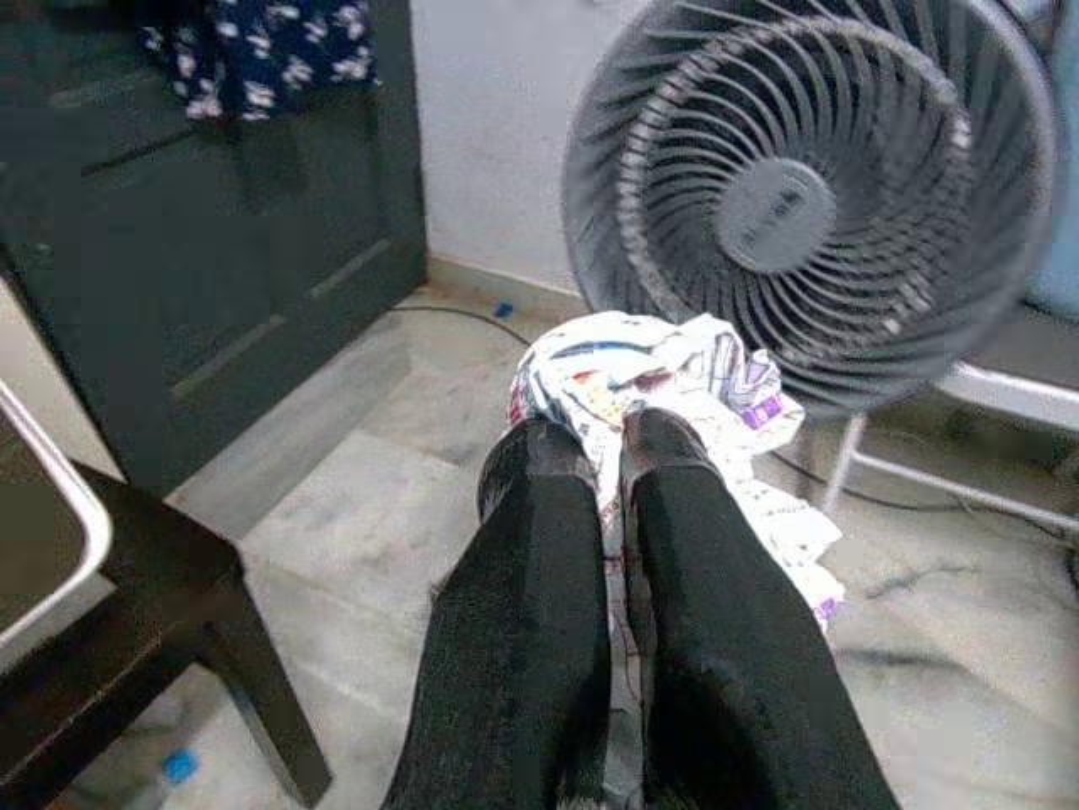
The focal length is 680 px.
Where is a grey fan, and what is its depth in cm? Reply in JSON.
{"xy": [821, 176], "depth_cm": 36.3}
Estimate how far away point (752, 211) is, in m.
0.376
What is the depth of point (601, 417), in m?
0.092
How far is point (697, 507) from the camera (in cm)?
7.0
